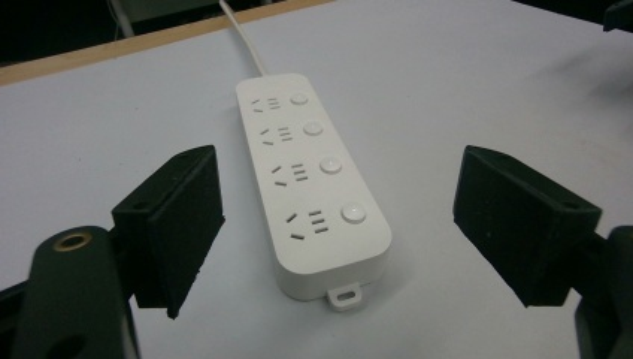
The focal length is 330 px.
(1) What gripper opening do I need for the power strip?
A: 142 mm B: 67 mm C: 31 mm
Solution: B
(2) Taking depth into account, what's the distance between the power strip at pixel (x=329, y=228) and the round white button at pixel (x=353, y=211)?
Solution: 18 mm
